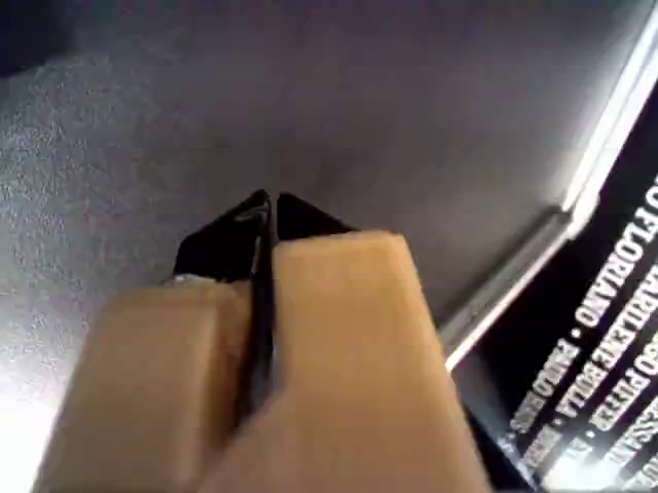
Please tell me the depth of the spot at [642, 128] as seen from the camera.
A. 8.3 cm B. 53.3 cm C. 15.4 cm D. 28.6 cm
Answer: B.
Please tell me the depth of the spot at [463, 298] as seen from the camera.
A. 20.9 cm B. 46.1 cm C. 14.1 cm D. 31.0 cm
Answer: B.
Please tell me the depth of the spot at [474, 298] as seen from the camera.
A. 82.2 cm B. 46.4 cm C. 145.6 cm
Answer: B.
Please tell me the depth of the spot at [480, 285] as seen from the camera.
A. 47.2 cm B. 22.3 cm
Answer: A.
